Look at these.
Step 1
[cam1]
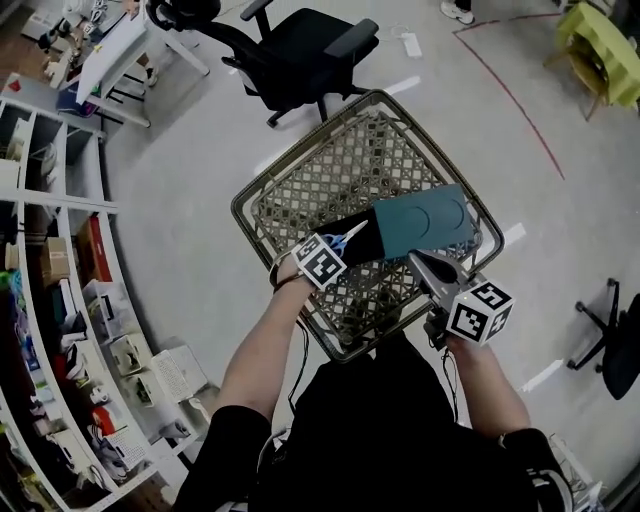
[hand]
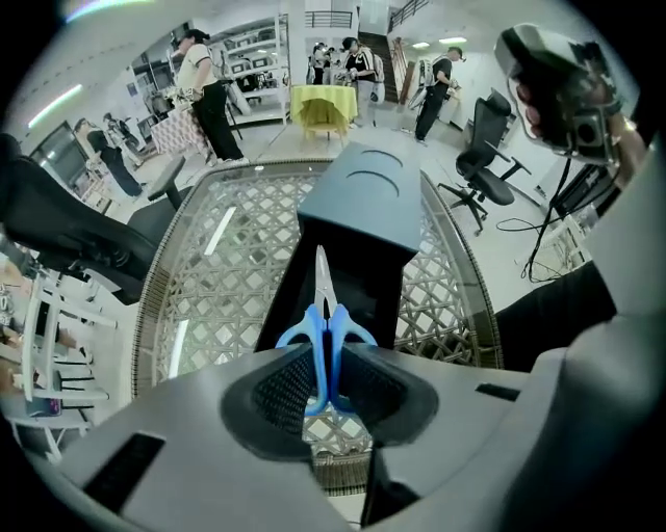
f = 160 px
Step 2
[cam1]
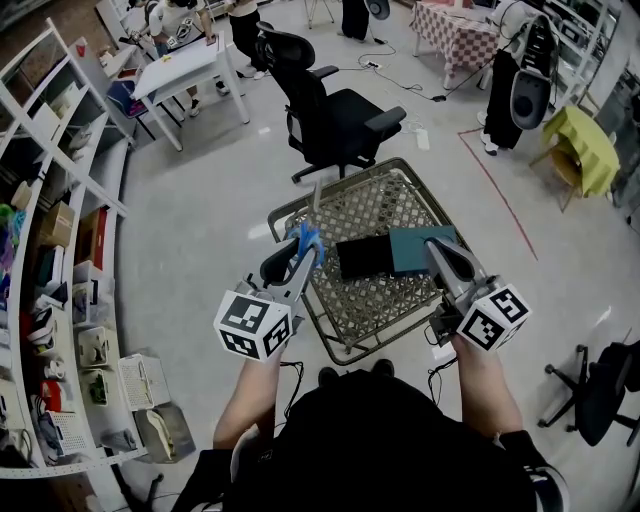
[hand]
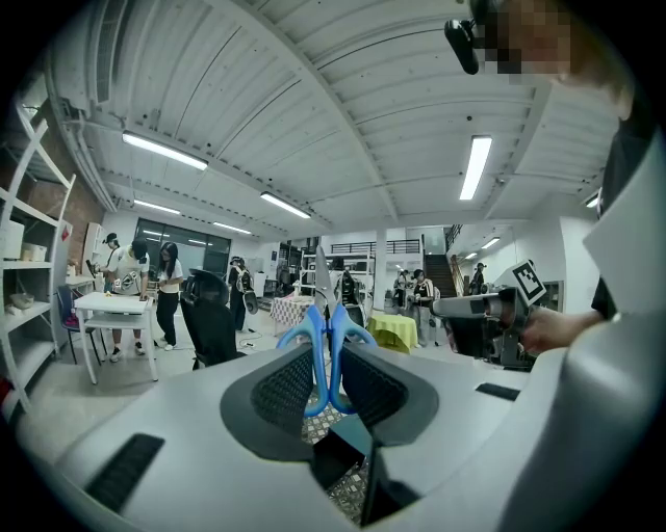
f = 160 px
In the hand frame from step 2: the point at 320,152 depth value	183.3 cm.
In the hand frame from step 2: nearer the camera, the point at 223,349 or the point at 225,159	The point at 223,349.
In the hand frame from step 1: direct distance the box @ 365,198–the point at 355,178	4.3 cm.
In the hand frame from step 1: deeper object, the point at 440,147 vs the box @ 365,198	The point at 440,147.
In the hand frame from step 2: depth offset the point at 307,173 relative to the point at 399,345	41.7 cm.
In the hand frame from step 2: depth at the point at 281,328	314.4 cm.
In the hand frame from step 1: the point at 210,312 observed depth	19.5 cm.
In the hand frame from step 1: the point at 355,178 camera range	21.0 cm.
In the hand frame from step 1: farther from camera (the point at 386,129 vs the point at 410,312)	The point at 386,129.
